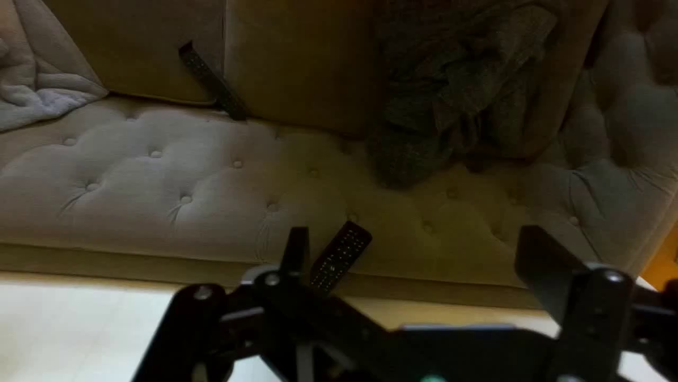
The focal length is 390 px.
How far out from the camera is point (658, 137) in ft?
2.337

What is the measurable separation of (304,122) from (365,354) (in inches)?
33.93

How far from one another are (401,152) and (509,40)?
0.269 meters

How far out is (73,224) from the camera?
640mm

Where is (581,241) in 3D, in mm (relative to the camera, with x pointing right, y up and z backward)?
(500, -101, -807)

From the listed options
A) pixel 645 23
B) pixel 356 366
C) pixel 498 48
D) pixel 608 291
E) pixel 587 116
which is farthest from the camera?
pixel 587 116

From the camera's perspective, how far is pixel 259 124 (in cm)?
89.7

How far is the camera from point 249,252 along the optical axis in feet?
2.271

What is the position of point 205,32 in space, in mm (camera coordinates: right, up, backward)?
(-269, 319, -773)

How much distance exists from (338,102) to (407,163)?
0.718 feet

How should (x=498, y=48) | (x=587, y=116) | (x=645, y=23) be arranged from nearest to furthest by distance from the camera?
(x=498, y=48) → (x=645, y=23) → (x=587, y=116)

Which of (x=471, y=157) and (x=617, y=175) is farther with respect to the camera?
(x=471, y=157)

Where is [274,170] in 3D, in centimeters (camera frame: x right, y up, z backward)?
(-13.9, 4.8, -81.0)

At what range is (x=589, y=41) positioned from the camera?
2.622 feet

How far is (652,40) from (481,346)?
91.2 centimetres

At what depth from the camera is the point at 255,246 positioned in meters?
0.690

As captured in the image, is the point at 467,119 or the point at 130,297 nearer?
the point at 130,297

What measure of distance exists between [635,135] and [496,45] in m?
0.348

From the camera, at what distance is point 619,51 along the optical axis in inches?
31.30

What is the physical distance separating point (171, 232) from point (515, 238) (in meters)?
0.683

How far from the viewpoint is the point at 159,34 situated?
77.0 cm

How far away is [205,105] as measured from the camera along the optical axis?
2.924ft

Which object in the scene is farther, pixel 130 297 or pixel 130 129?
pixel 130 129
